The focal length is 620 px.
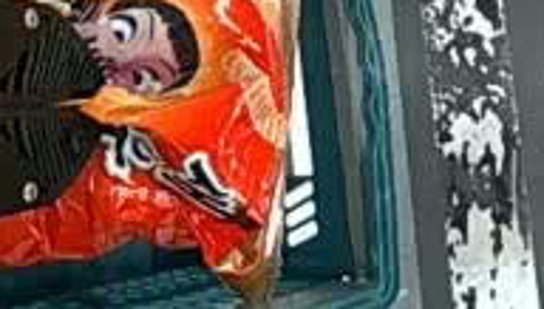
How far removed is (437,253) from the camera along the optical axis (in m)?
1.628

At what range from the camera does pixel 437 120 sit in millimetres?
1669

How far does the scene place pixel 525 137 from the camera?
1.912m

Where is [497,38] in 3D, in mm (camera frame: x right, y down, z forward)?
(705, -364, 1867)

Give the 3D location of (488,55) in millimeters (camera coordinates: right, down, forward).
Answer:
(664, -304, 1833)

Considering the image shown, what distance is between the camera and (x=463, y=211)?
1704mm

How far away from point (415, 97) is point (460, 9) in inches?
14.12

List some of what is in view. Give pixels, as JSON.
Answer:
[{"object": "snack bag", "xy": [228, 72]}]

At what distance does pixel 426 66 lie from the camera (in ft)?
5.443

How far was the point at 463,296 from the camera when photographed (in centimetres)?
167.6

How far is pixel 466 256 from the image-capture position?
1.700 metres

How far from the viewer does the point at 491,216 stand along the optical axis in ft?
5.826
